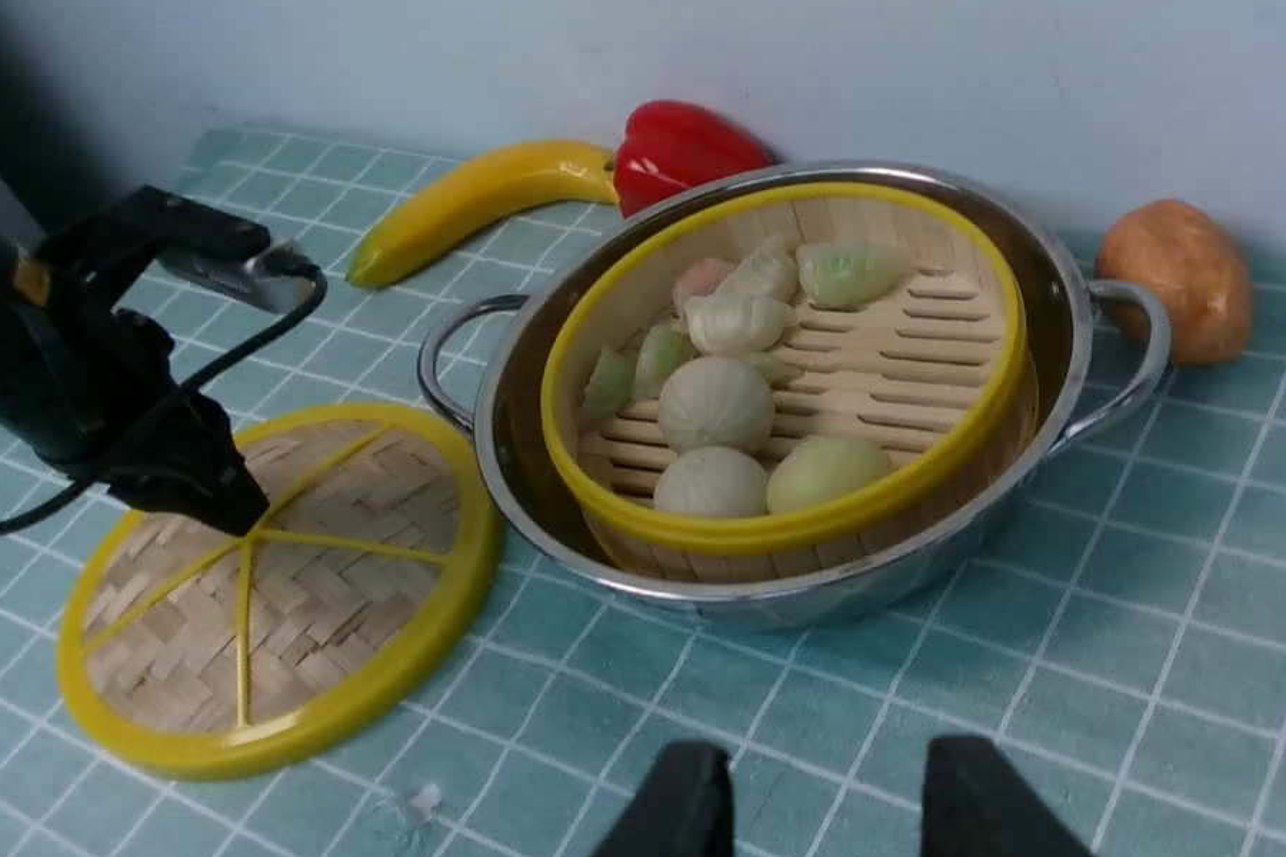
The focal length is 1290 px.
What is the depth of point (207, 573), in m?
0.627
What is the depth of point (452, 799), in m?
0.551
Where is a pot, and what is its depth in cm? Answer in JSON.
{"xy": [842, 592], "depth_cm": 51.1}
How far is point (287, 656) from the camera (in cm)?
59.1
